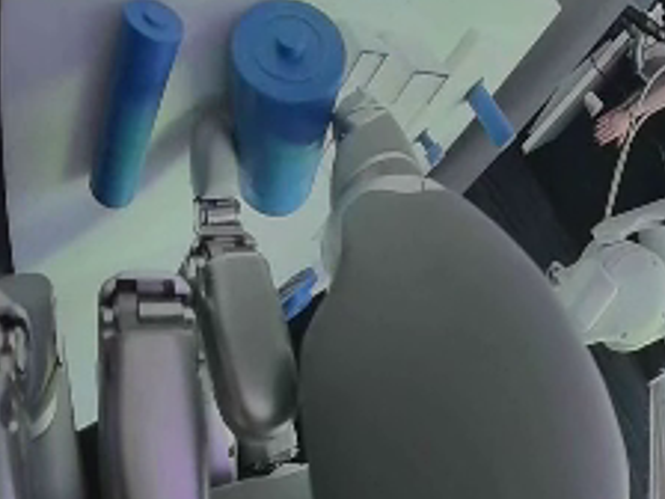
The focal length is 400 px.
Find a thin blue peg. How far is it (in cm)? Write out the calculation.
Location: (135, 102)
Edges: (110, 209), (156, 0)
Size in the image = sqrt((156 - 110)**2 + (209 - 0)**2) = 214 px
True size ~ 4.9 cm
Distance from the camera = focal length * true size / size in the image = 400 * 4.9 / 214 = 9.2 cm
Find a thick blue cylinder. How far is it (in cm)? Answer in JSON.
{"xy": [274, 102], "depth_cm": 10.4}
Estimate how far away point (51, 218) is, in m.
0.115
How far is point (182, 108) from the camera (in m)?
0.121
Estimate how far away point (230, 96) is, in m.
0.117
